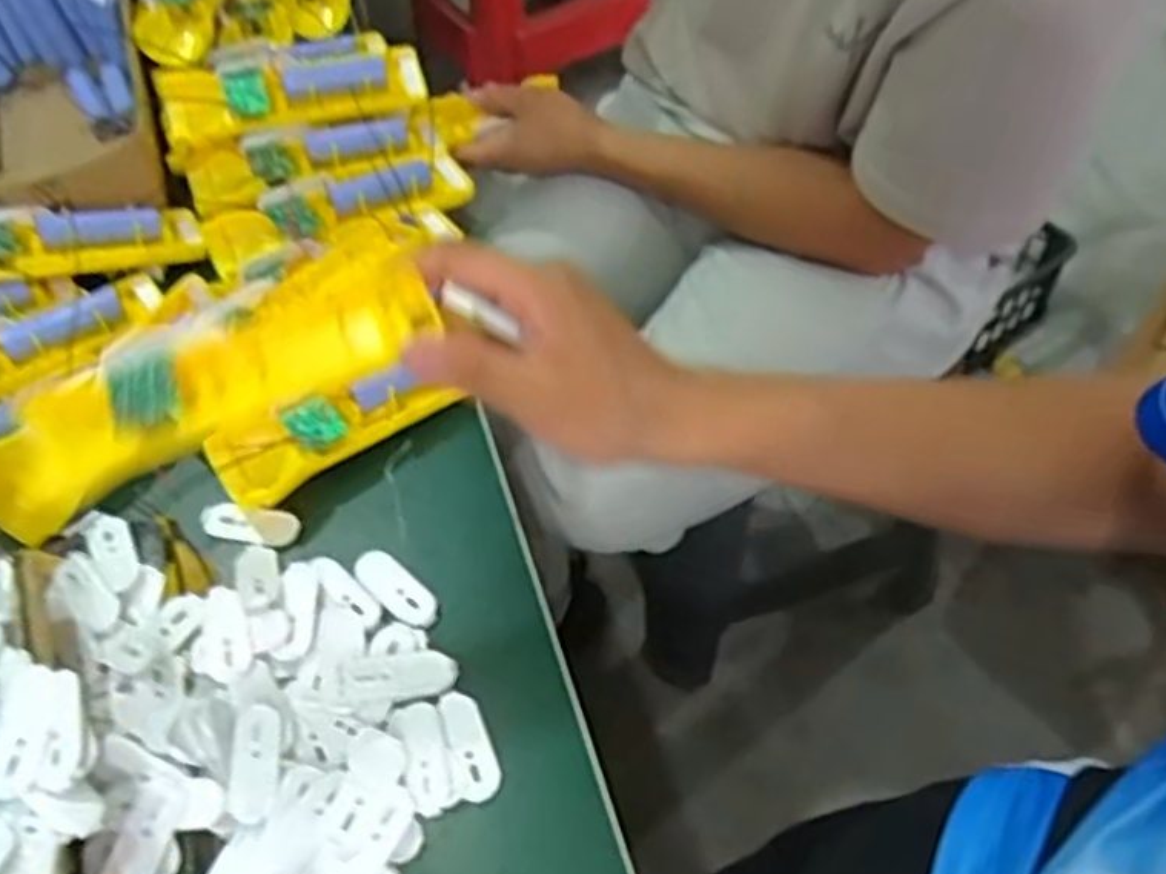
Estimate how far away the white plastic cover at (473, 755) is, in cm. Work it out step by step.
Endpoints: (457, 691), (484, 803)
Real size ≈ 5.0 cm
Size in pixels = √((484 - 457)² + (803 - 691)²) = 115 px
Focal length ≈ 1010 px
Distance = focal length × real size / size in pixels = 1010 × 5.0 / 115 = 43.9 cm
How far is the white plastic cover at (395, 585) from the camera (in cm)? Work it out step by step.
Endpoints: (362, 555), (432, 626)
Real size ≈ 4.8 cm
Size in pixels = √((432 - 362)² + (626 - 555)²) = 100 px
Distance = focal length × real size / size in pixels = 1010 × 4.8 / 100 = 48.5 cm
